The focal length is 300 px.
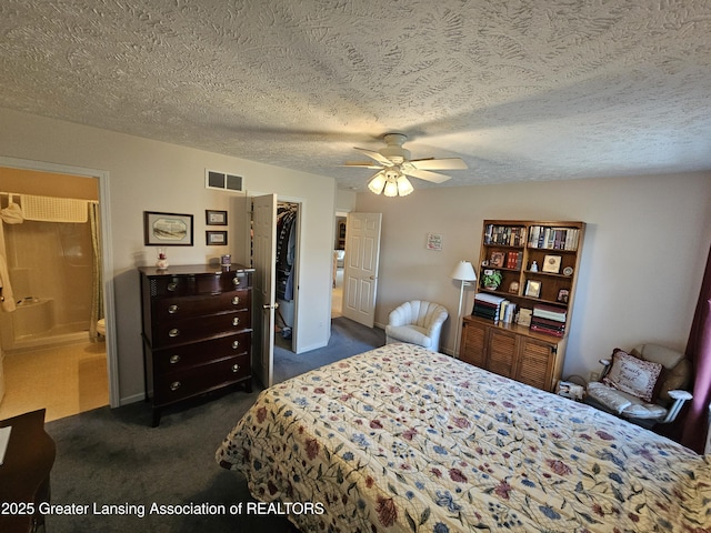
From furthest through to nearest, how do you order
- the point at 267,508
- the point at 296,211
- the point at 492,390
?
the point at 296,211 → the point at 492,390 → the point at 267,508

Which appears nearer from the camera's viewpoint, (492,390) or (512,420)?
(512,420)

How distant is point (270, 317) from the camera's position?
2.85 meters

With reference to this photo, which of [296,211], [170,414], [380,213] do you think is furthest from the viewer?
[380,213]

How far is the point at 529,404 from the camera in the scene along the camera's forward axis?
1875mm

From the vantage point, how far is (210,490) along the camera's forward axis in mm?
1908

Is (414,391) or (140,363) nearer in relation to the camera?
(414,391)

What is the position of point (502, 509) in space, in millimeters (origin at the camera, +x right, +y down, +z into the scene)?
(567, 934, 1145)

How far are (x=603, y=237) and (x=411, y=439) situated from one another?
294 centimetres

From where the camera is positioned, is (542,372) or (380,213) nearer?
(542,372)

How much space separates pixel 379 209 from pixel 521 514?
4397 mm

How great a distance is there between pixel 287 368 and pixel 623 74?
361cm

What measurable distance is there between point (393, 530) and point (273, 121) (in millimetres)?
2167

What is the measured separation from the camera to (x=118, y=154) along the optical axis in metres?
2.41

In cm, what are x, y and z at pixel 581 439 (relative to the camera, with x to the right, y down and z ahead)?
(120, 92, 158)

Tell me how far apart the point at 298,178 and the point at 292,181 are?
87mm

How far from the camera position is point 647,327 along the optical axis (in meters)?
2.80

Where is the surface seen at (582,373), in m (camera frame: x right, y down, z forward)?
(2.45, 1.15, 3.20)

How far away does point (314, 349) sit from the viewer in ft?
13.5

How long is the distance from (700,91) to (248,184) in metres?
3.25

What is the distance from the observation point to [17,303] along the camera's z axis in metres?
3.60

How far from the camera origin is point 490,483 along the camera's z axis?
1263 millimetres

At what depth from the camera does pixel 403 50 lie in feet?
3.56
